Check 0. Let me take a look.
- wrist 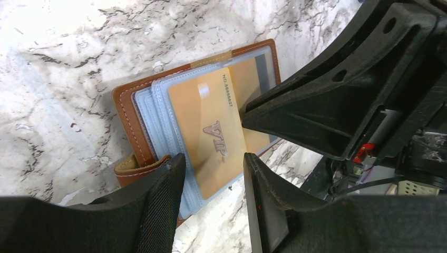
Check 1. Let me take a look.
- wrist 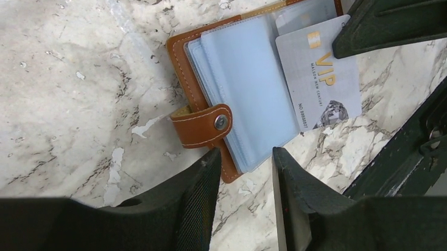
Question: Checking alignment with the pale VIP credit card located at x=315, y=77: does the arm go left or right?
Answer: right

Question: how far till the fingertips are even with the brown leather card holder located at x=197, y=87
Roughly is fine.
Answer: around 41mm

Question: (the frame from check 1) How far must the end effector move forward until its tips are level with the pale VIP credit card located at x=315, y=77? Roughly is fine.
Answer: around 72mm

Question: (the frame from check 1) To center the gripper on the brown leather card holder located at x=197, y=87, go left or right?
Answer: left

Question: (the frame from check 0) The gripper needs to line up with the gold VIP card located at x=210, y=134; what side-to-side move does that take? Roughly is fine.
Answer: 3mm left

